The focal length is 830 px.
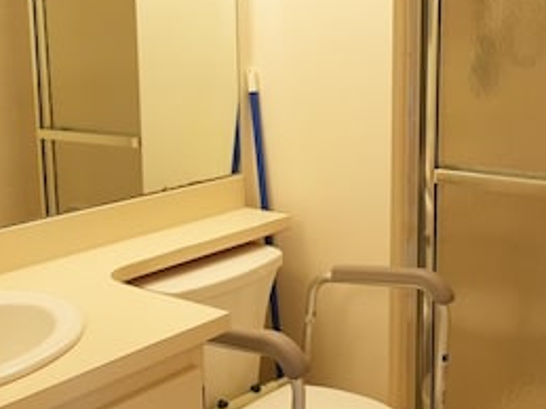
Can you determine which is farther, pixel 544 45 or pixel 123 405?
pixel 544 45

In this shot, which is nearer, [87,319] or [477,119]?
[87,319]

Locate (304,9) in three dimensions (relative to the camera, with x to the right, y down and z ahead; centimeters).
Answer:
(8, -51, 217)

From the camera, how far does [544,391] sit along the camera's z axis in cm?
216

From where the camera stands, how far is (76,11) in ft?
6.39

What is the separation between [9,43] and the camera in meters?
1.81

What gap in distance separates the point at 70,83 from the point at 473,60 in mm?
1000

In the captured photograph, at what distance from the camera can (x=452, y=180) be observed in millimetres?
2145

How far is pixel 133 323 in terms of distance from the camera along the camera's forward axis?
1.48 meters

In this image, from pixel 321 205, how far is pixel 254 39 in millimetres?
502

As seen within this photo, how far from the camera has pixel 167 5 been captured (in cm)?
217

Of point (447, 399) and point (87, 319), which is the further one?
point (447, 399)

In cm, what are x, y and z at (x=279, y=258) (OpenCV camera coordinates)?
(1, 13, 209)

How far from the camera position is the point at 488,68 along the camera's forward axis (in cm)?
208

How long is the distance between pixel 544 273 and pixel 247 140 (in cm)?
86

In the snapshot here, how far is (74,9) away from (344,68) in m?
0.69

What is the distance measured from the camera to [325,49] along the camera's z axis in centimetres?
215

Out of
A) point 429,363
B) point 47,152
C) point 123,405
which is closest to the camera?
point 123,405

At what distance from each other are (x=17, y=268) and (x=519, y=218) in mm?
1223

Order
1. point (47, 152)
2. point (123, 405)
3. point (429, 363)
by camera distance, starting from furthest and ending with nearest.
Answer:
point (429, 363), point (47, 152), point (123, 405)

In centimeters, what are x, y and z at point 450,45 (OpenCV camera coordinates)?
(45, -40, 210)

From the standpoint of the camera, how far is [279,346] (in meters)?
1.47

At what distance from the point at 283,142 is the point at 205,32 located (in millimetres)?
369
